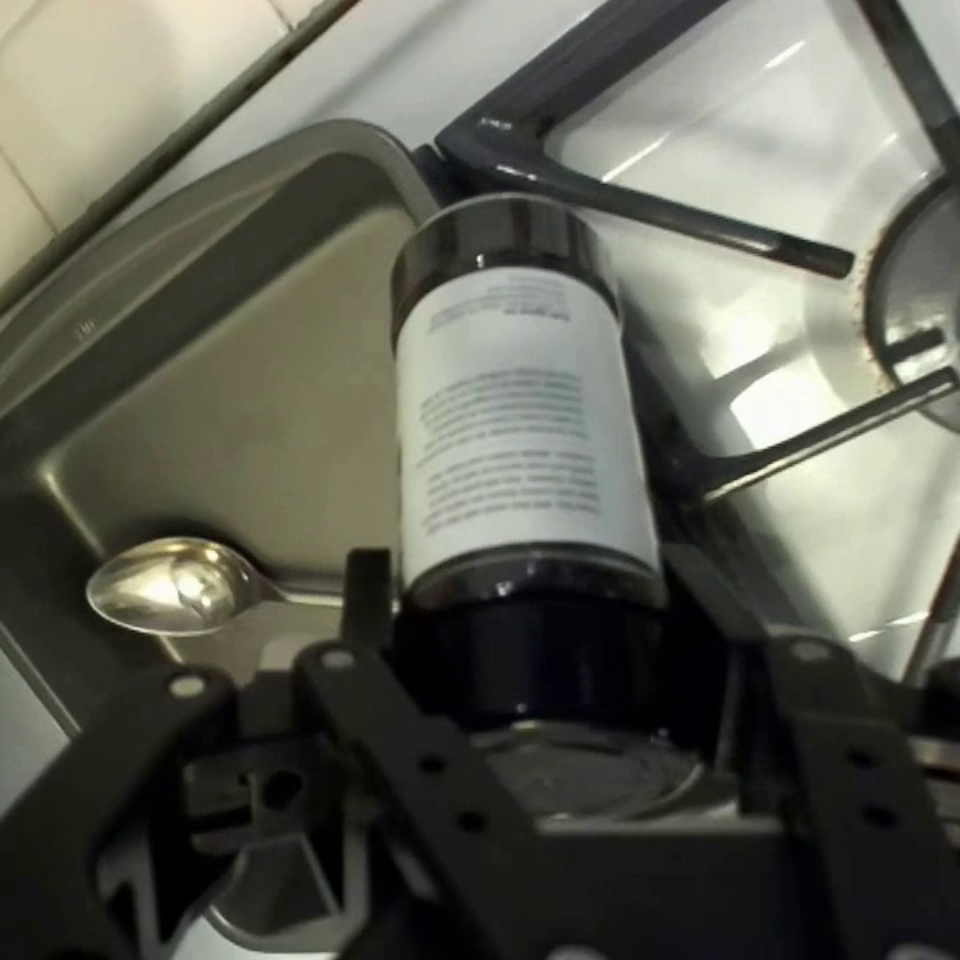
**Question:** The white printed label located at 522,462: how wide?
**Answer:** Maybe 4.0 cm.

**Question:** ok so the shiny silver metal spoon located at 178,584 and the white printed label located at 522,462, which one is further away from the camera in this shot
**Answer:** The shiny silver metal spoon is deeper.

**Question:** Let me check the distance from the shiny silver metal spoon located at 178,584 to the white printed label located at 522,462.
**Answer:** It's about 21.7 cm.

